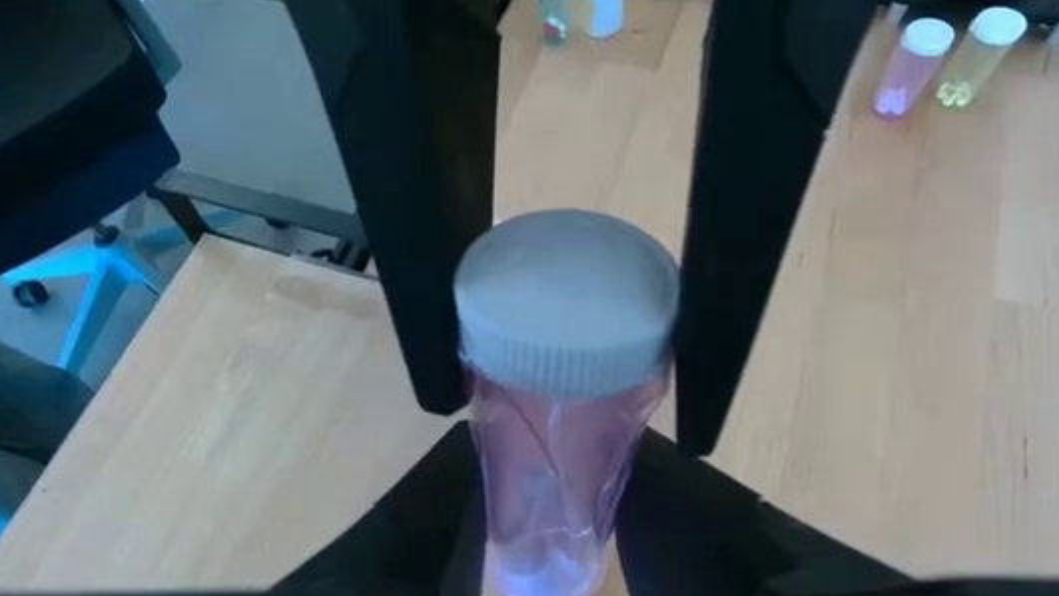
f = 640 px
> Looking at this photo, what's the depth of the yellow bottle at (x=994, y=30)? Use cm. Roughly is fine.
39 centimetres
